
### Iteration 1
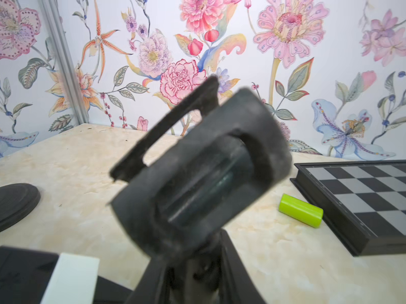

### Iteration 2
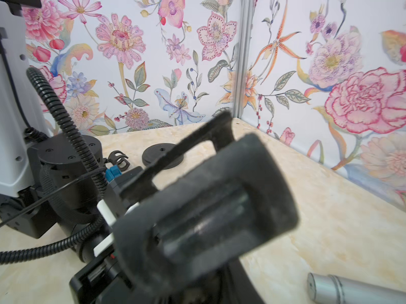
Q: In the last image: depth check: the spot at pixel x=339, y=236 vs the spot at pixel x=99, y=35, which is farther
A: The spot at pixel x=99, y=35.
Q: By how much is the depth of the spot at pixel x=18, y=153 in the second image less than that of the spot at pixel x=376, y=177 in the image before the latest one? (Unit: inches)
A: 7.4 inches.
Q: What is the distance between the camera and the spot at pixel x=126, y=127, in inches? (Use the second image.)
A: Roughly 25.9 inches.
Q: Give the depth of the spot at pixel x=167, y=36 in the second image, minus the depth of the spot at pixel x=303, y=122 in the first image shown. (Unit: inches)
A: 3.5 inches.
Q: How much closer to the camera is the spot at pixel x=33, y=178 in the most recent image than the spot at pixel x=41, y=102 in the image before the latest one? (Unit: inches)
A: 14.4 inches.
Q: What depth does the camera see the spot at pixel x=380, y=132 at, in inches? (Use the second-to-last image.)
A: Roughly 18.5 inches.
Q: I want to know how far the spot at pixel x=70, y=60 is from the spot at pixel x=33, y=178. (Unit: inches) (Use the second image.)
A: Roughly 20.2 inches.
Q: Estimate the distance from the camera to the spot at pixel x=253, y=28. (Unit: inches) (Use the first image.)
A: Roughly 16.7 inches.
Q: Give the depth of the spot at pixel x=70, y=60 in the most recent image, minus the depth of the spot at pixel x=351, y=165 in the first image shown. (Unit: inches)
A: 5.0 inches.
